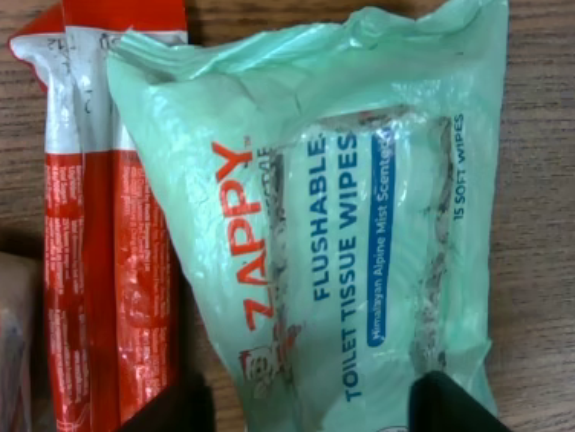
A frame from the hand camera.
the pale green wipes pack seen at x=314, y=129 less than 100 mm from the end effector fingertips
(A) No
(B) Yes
B
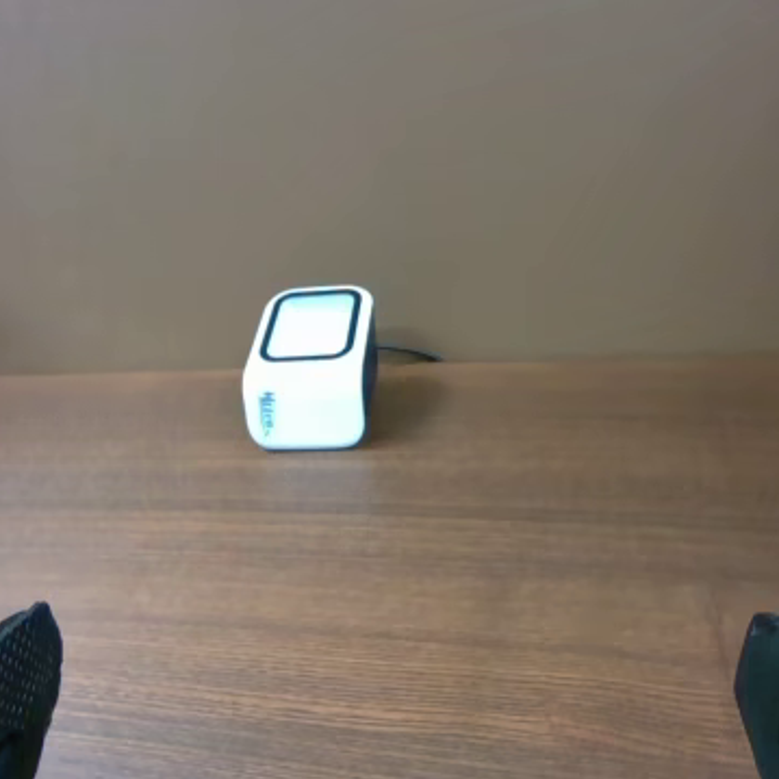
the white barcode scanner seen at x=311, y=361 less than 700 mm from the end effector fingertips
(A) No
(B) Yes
B
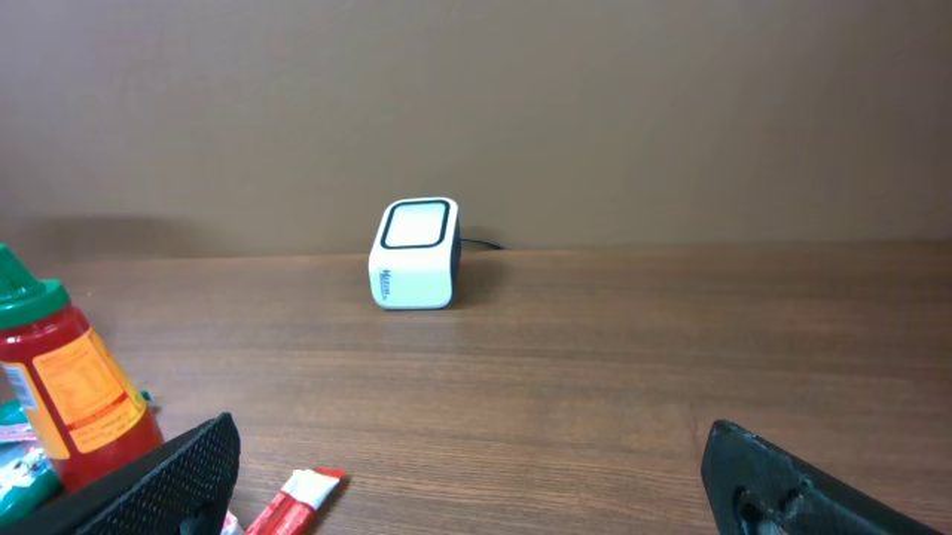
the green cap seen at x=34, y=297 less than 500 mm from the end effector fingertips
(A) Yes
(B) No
A
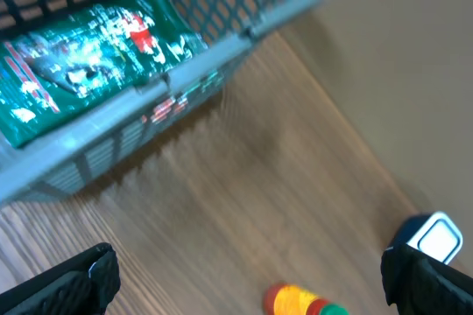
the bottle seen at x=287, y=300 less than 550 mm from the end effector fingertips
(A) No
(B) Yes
B
